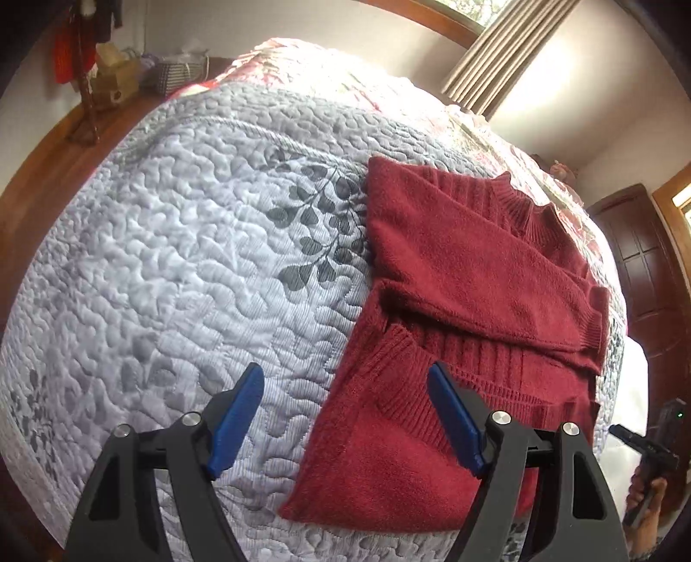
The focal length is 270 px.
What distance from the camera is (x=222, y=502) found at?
0.456 ft

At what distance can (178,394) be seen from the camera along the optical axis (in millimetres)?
152

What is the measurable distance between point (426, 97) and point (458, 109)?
168 mm

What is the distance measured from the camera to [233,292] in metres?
0.20

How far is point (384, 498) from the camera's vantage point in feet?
0.51

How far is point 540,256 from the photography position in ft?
1.01

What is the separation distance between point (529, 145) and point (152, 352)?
7.242 feet

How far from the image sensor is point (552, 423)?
0.25 meters

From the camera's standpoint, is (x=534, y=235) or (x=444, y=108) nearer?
(x=534, y=235)

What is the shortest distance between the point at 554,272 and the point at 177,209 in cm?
49.7

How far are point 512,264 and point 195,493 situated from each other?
371 mm

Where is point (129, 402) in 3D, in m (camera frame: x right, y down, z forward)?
(-0.159, 0.078, 0.135)

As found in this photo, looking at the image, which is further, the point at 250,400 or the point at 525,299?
the point at 525,299

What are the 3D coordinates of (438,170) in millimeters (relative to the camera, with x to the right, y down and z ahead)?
(124, -168, 311)

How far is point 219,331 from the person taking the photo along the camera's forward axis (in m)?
0.18

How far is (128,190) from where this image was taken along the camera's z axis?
202 mm

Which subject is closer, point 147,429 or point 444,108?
point 147,429
